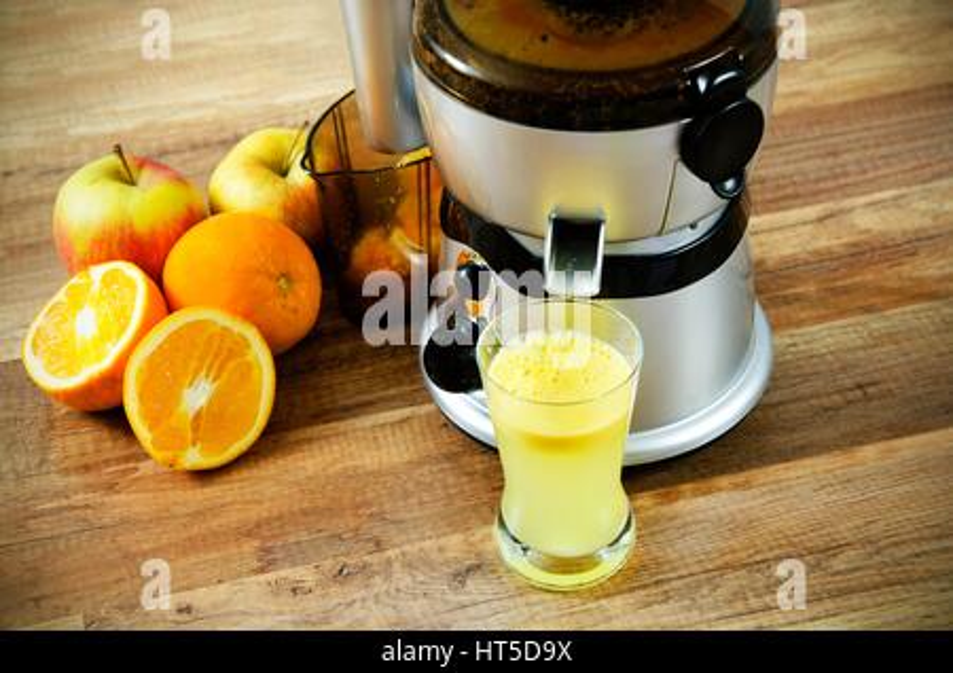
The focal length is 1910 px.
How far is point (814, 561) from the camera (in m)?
0.88
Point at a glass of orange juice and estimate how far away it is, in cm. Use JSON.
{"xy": [562, 437], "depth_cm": 83.3}
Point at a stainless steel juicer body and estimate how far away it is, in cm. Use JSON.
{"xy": [570, 168], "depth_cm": 82.2}
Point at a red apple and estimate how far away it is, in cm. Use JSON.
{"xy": [123, 212], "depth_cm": 98.9}
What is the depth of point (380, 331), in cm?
101.4
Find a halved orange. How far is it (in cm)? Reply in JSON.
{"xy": [200, 388], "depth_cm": 92.1}
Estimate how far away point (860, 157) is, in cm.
109.2
